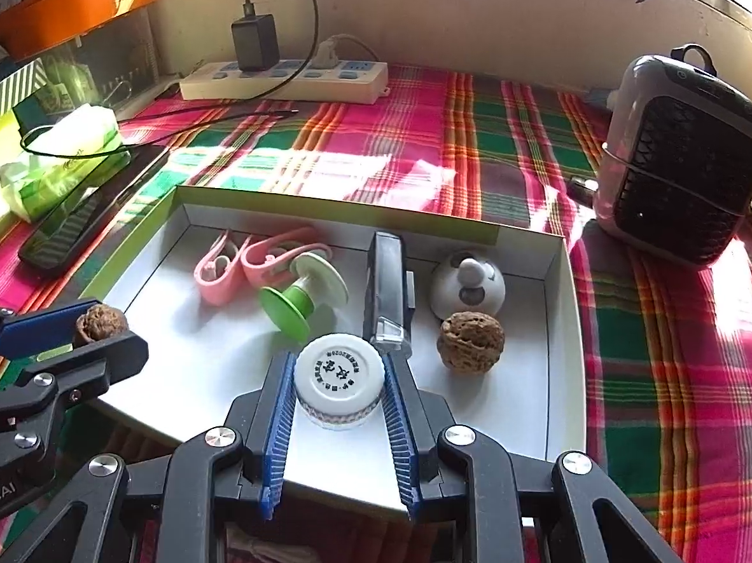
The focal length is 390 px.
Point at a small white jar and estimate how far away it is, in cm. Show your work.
Pixel: (338, 375)
Edges: (331, 333), (347, 424)
Size in pixels = sqrt((347 - 331)^2 + (424 - 333)^2) = 92 px
True size: about 2.7 cm
Distance = focal length * true size / size in pixels = 390 * 2.7 / 92 = 11.4 cm
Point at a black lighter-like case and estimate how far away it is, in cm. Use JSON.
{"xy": [389, 295], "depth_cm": 17.6}
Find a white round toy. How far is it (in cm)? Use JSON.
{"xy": [467, 285], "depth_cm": 18.5}
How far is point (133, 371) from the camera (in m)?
0.135
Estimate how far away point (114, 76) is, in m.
0.454
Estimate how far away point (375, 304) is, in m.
0.172
